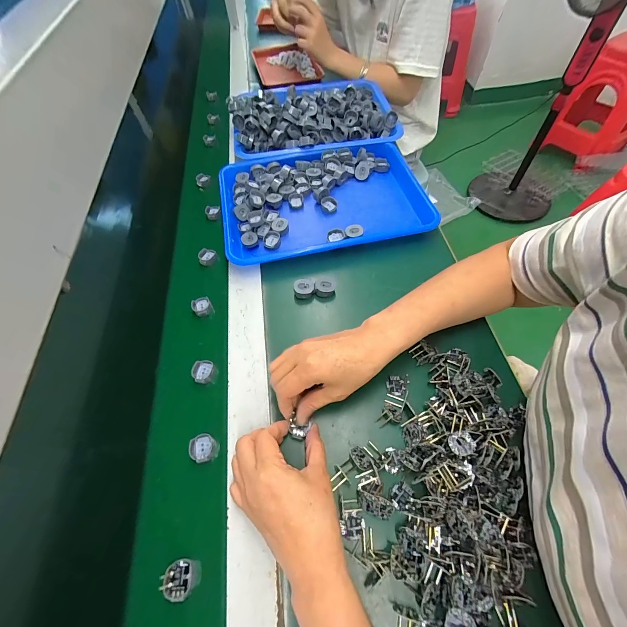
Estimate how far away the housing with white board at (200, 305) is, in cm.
44.3
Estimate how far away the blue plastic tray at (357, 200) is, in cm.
51.4
